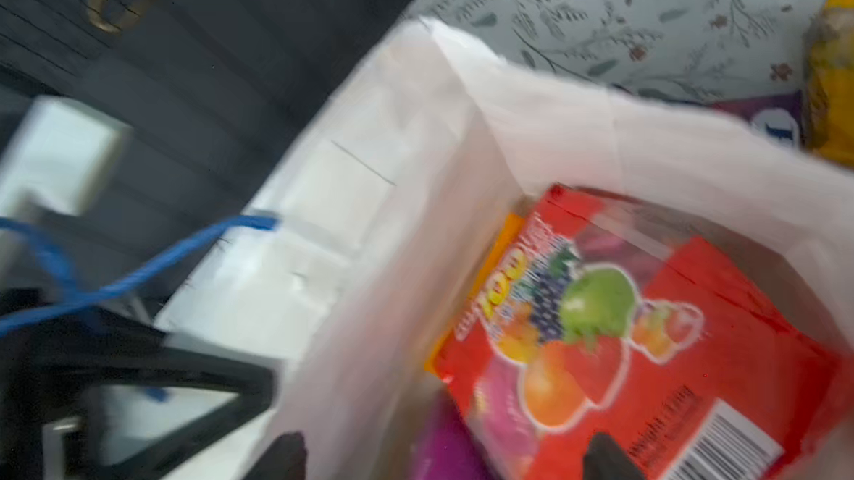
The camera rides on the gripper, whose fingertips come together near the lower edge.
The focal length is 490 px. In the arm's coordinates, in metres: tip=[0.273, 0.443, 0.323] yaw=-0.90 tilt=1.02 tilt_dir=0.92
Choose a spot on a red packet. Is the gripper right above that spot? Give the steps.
Red packet: at (641, 359)
Where the gripper would land: (564, 462)
Offset right in the image ≈ 0.041 m
Offset up in the image ≈ 0.037 m
Image right, in the arm's axes = (cos(yaw), sin(yaw)) = (cos(-0.90), sin(-0.90)) = (0.622, -0.783)
Image up, in the arm's axes = (-sin(yaw), cos(yaw)) = (0.783, 0.622)
Move = offset right × image right + offset up × image up = 0.041 × (0.622, -0.783) + 0.037 × (0.783, 0.622) = (0.054, -0.009) m
Goal = tip + move = (0.273, 0.443) + (0.054, -0.009) = (0.327, 0.434) m
Length of the move = √(0.054² + (-0.009)²) = 0.055 m
Lined up (within 0.02 m)? 0.055 ≥ 0.02, so no
